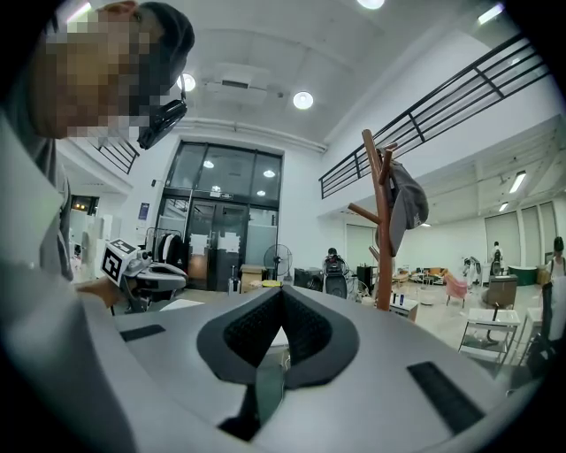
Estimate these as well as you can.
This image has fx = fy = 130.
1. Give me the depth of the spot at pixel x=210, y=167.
3.65 m
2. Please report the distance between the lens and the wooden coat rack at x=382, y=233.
0.27 m
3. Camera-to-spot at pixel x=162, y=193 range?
3.01 m
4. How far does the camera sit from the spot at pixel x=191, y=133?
3.23 m
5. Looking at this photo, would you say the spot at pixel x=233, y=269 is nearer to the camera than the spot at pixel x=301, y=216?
yes
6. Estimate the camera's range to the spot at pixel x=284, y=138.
3.97 m
